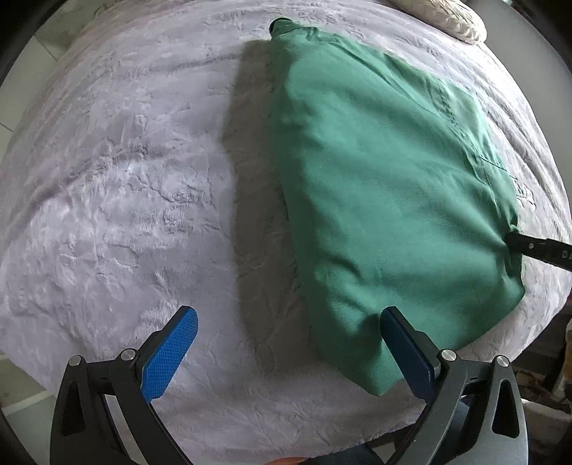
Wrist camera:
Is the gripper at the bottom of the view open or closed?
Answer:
Open
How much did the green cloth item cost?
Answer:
I can't tell its price from the photo.
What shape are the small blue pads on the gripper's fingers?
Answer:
Roughly rectangular
The point at (266,395) is how far from the camera in inches? Format: JSON
Answer:
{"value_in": 5.9}
What depth would a depth sensor at the camera report for the point at (404,303) in inches? Format: JSON
Answer:
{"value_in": 4.6}
Work out whether the point at (137,126) or the green garment at (375,171) is the more distant one. Format: JSON
Answer:
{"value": "point at (137,126)"}
